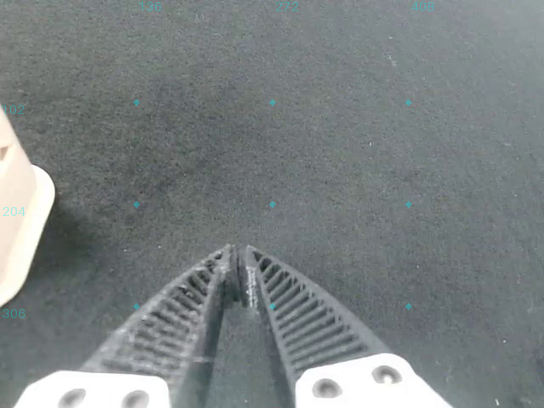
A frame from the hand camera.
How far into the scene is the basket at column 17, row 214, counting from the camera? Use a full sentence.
In camera coordinates, the basket at column 17, row 214 has a depth of 148 mm.
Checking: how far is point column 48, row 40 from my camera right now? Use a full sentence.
From the look of it, point column 48, row 40 is 206 mm from the camera.
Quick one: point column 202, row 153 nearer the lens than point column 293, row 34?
yes
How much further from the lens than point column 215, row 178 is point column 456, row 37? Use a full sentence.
From the viewpoint, point column 456, row 37 is farther than point column 215, row 178 by approximately 98 mm.
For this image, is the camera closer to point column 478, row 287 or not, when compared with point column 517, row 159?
yes
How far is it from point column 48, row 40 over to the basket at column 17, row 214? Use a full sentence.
The distance from point column 48, row 40 to the basket at column 17, row 214 is 109 mm.
